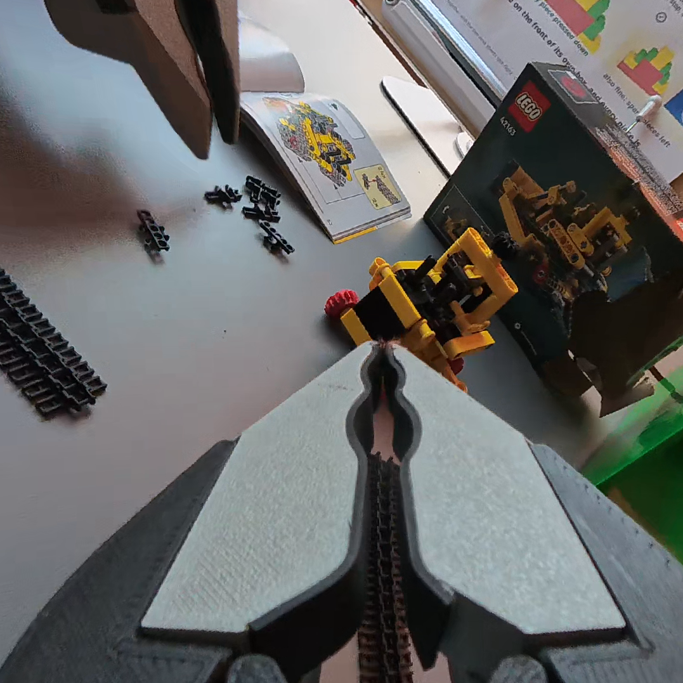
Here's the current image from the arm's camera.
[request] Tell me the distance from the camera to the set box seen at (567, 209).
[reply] 30.1 cm.
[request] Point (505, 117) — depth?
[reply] 31.5 cm.
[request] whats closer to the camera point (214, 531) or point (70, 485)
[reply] Point (214, 531).
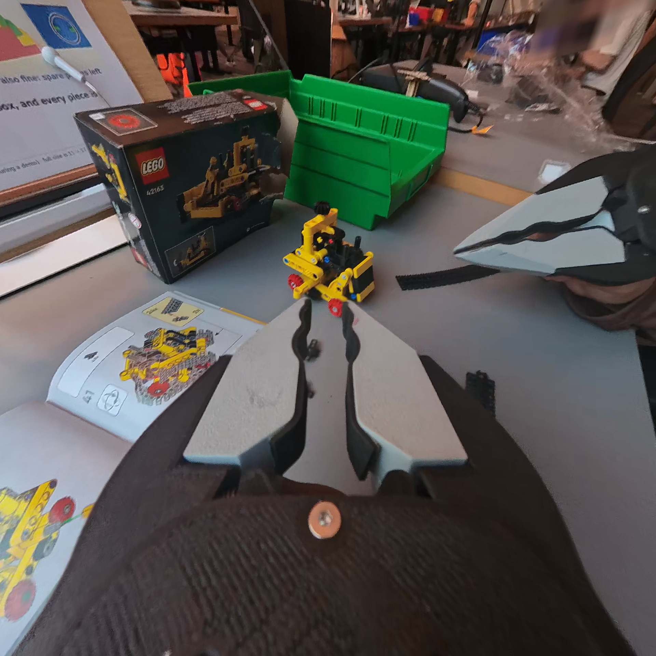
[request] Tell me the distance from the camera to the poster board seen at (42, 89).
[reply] 19.7 cm.
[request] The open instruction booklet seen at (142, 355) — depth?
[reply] 18.9 cm.
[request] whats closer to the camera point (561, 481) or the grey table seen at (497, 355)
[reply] Point (561, 481).
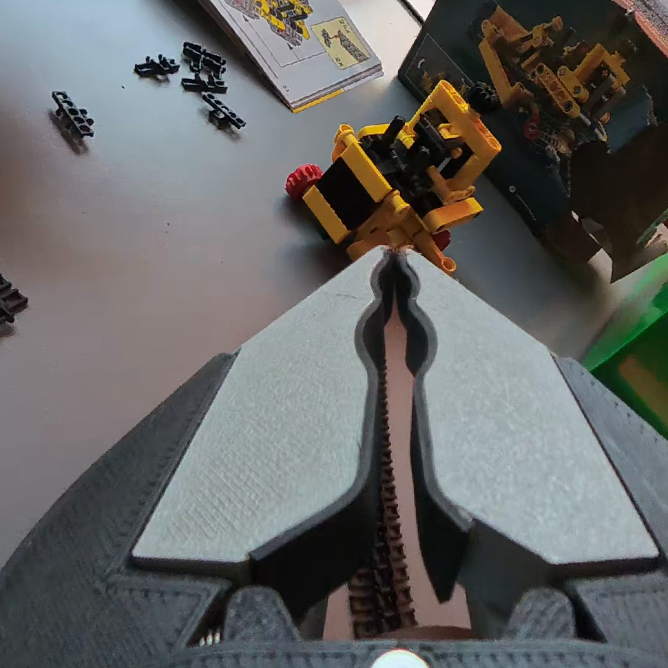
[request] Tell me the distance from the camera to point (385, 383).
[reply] 21.6 cm.
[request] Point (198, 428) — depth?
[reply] 8.5 cm.
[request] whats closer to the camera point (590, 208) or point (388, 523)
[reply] Point (388, 523).
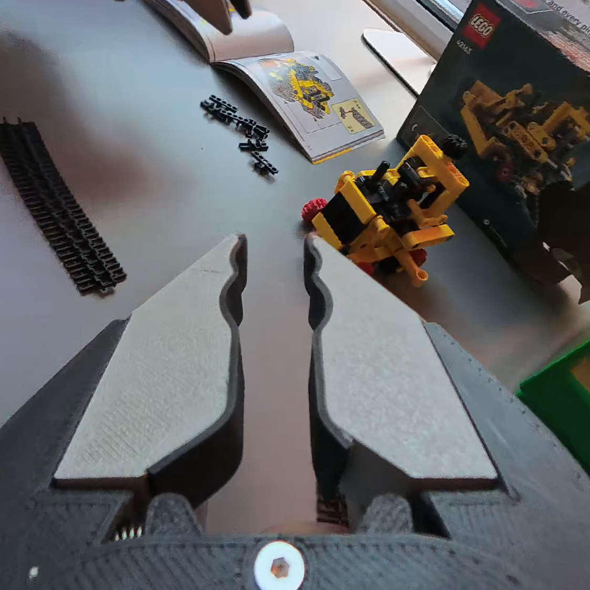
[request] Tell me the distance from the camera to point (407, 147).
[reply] 35.7 cm.
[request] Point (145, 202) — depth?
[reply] 21.9 cm.
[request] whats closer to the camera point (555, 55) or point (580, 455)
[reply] Point (580, 455).
